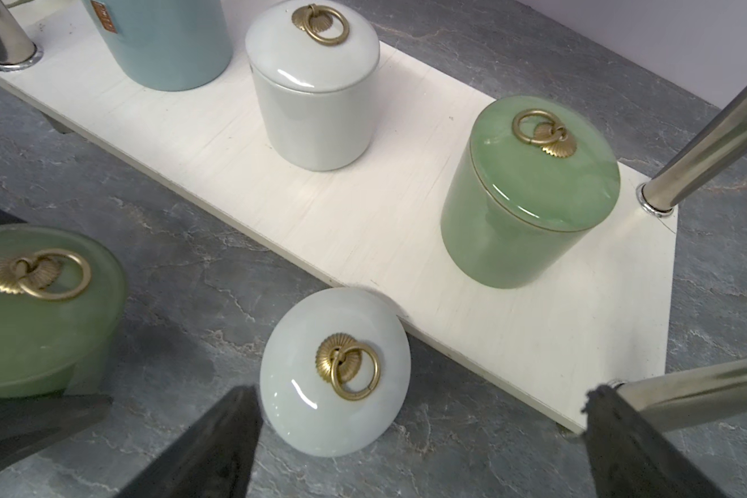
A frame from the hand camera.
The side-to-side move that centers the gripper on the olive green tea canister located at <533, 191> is 5.3 cm right.
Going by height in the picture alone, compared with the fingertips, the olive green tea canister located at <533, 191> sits higher.
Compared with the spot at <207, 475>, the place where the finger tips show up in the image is higher.
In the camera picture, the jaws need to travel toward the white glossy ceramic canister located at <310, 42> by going up.
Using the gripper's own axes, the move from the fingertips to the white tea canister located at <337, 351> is 4.0 cm left, 5.9 cm down and 7.1 cm forward.
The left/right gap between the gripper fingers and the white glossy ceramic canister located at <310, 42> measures 5.9 cm left.
